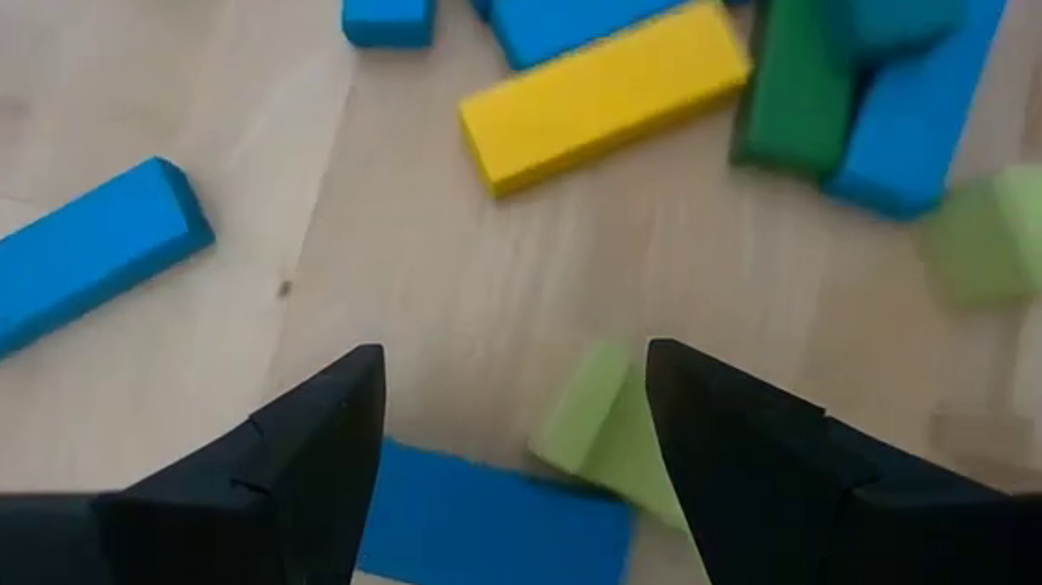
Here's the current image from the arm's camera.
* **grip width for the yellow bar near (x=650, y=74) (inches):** 1.1
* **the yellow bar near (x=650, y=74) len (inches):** 3.0
